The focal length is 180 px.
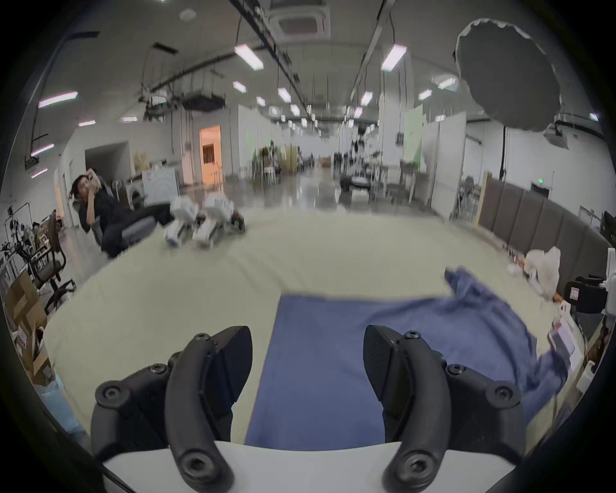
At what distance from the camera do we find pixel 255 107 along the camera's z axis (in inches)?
225.18

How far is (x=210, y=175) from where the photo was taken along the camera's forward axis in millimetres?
6166

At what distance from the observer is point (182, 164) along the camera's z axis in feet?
17.710

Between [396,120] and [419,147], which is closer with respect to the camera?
[419,147]

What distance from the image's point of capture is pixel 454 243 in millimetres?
651

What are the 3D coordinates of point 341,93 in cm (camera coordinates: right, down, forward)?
(131.7, -604.2, 543.9)

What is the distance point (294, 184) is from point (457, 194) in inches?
159.42

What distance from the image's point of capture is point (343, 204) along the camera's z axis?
3.186 m

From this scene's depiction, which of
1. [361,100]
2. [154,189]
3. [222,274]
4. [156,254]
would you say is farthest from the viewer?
[361,100]

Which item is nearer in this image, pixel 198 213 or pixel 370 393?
pixel 370 393

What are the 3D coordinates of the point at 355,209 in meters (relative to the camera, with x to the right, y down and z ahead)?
(0.780, -0.624, 2.926)

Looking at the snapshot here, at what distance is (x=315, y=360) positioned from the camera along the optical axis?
25.9cm

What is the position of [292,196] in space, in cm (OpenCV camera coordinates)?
(-33.8, -105.4, 373.3)

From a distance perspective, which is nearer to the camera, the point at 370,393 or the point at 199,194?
the point at 370,393

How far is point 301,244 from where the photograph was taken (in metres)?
0.626

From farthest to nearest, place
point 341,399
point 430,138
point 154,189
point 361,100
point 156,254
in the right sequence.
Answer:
point 361,100, point 430,138, point 154,189, point 156,254, point 341,399

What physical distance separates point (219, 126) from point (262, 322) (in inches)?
303.62

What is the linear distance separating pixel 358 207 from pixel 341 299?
284.2cm

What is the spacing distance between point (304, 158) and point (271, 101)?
287.4cm

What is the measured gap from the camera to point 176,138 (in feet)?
16.223

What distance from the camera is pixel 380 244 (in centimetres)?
63.8

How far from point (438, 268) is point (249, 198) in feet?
12.652

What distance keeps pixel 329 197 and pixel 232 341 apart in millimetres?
3751
